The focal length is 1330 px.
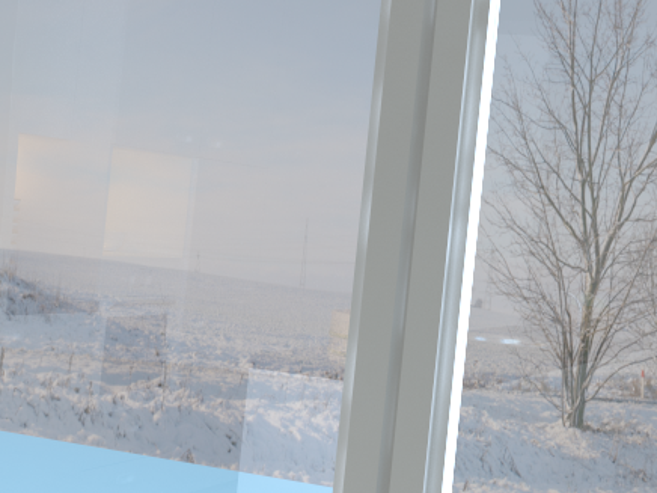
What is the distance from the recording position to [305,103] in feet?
8.21

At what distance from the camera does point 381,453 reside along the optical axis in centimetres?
239

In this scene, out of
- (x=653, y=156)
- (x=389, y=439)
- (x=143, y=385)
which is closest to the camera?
(x=653, y=156)

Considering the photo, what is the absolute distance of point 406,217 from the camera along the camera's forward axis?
2388 millimetres

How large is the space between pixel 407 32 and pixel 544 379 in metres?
0.66

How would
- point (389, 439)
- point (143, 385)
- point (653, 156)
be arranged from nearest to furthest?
point (653, 156), point (389, 439), point (143, 385)

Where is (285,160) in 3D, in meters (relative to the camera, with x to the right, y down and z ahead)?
(-0.08, -0.16, 2.52)

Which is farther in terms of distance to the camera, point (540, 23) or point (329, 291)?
point (329, 291)

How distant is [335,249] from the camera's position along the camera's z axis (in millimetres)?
2469

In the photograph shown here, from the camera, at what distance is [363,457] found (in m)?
2.40

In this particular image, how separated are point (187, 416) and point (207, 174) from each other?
0.46 metres

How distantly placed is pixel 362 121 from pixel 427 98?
0.42 ft

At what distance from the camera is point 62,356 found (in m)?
2.72

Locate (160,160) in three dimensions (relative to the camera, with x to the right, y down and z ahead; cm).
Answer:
(-32, -17, 264)

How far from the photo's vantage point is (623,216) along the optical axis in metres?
2.23

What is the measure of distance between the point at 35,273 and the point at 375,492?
85 cm

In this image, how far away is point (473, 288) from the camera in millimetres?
2348

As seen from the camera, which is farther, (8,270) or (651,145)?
(8,270)

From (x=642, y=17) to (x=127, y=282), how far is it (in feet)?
3.67

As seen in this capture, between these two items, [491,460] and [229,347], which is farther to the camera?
[229,347]

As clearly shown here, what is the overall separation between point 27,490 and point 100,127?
2.41ft

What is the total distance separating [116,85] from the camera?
2.68 metres

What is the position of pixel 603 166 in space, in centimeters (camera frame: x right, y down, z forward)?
(47, -14, 225)
